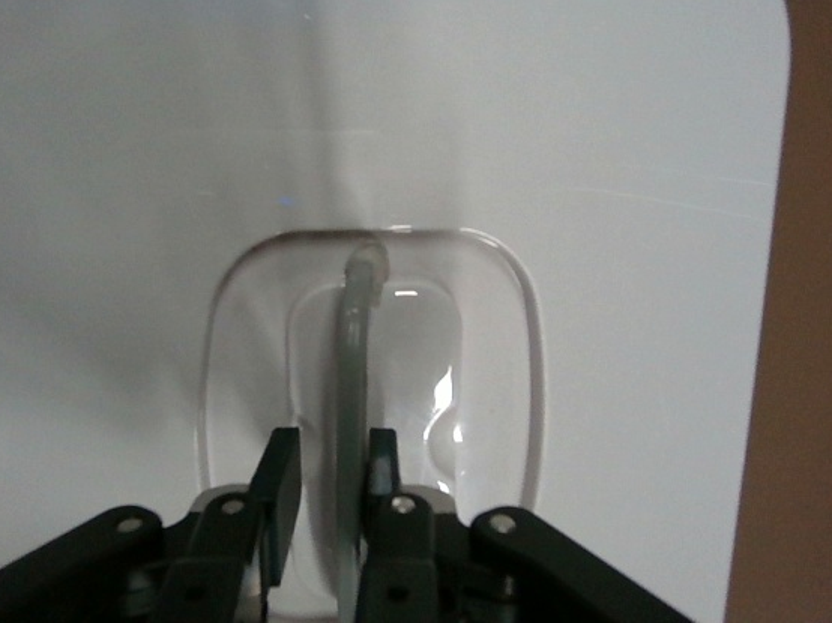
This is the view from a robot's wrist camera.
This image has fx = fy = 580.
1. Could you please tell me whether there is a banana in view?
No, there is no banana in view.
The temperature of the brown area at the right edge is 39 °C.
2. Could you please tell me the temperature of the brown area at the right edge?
39 °C
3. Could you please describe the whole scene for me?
Two black gripper jaws reach in from the bottom of the view, on either side of a thin, greyish-green rod-like piece. Behind it is a clear, shiny shape with rounded corners, against a smooth white surface. A brown area runs along the right edge.
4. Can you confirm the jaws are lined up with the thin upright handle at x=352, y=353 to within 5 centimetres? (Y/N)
Y
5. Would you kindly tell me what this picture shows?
It shows a black gripper around a thin greyish rod-like piece, in front of a clear rounded shape and a white surface.
